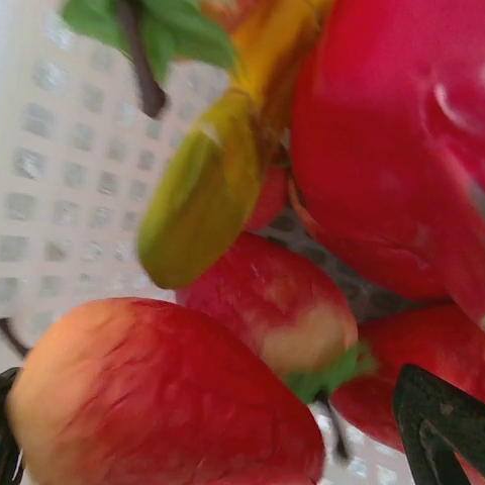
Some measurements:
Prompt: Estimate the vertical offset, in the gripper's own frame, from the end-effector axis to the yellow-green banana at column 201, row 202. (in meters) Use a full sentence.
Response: The up/down move of the end effector in its own frame that lines it up with the yellow-green banana at column 201, row 202 is 0.044 meters up.

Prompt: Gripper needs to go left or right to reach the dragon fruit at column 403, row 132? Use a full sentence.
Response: To bring the tool in line with the dragon fruit at column 403, row 132, nudge it right.

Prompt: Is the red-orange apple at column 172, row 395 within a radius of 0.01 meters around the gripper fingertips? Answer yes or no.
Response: No

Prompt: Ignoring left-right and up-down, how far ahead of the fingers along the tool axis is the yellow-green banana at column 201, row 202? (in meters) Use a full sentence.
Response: The gripper's remaining advance to be level with the yellow-green banana at column 201, row 202 is 0.008 meters.

